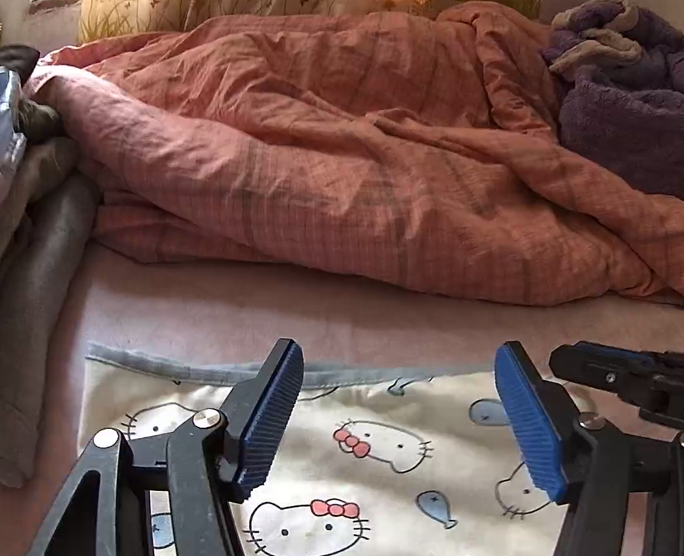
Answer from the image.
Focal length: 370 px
* **the surface at x=315, y=115 distance from viewpoint:** 34.5 centimetres
* **d(the surface at x=542, y=415, the surface at x=315, y=115):** 34.0 centimetres
* **distance camera to the surface at x=331, y=506:** 16.0 centimetres
* **distance camera to the surface at x=436, y=484:** 17.2 centimetres
* **more distant of the surface at x=441, y=504 / the surface at x=309, y=71:** The surface at x=309, y=71
* **camera proximity the surface at x=542, y=415 vs the surface at x=231, y=46:** The surface at x=542, y=415
